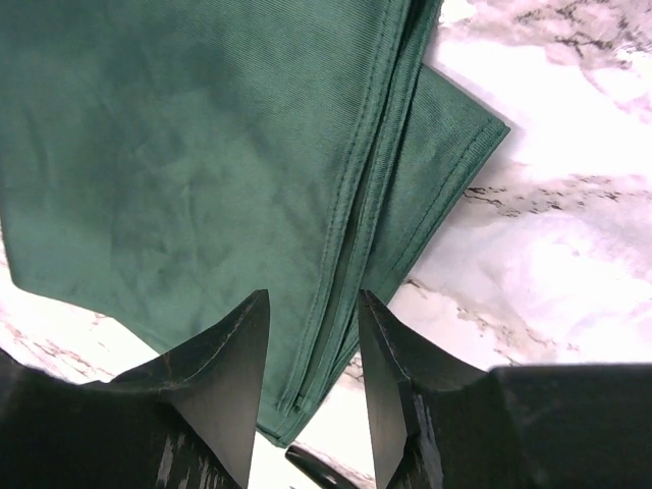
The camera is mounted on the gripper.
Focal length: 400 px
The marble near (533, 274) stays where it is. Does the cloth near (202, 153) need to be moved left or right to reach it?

right

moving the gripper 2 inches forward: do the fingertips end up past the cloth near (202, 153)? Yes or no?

No.

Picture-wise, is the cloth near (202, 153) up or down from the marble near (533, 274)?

up

